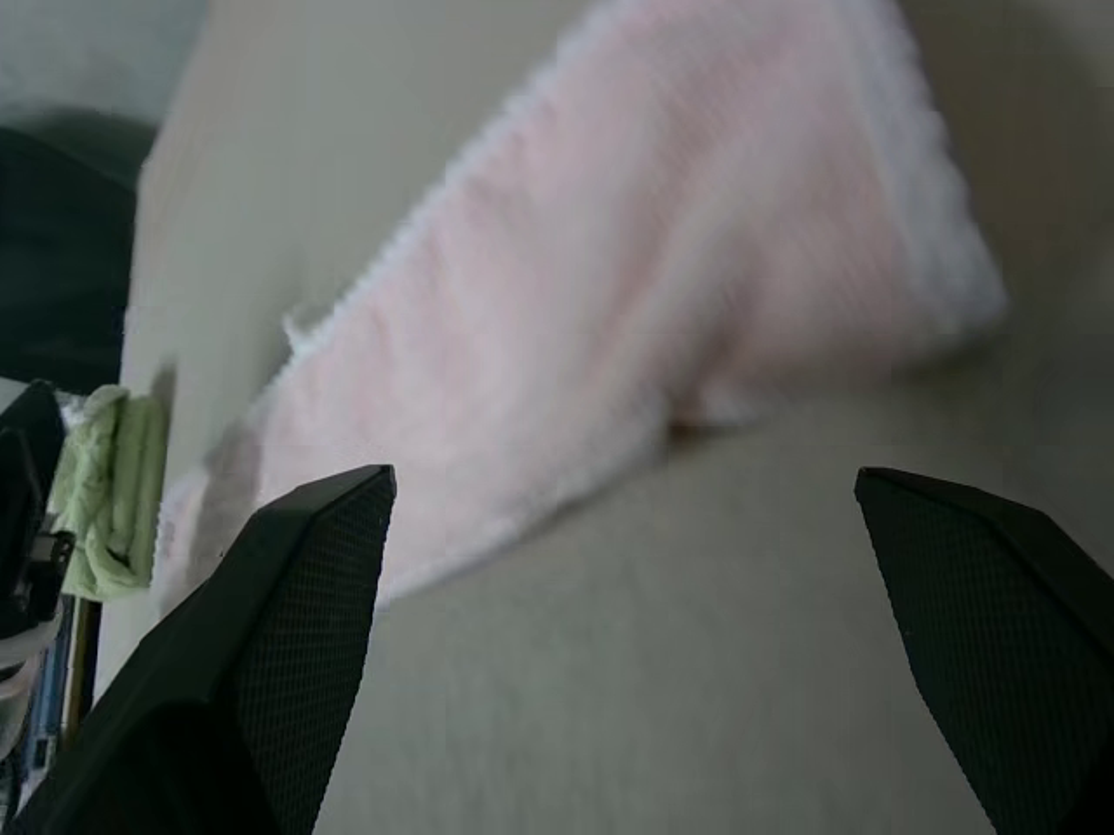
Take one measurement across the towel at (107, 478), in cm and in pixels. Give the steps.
Actual size ≈ 17.7 cm
Opposite edges: (93, 598), (118, 389)
Size in the image = √((118 - 93)² + (598 - 389)²) = 210 px
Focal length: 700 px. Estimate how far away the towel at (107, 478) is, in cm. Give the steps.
Distance from the camera = focal length × actual size / size in the image = 700 × 17.7 / 210 = 59.0 cm
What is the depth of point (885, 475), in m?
0.095
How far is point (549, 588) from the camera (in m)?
0.186
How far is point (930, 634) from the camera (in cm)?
8.4
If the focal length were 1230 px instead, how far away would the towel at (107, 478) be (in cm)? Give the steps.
Distance from the camera = focal length × actual size / size in the image = 1230 × 17.7 / 210 = 103.7 cm
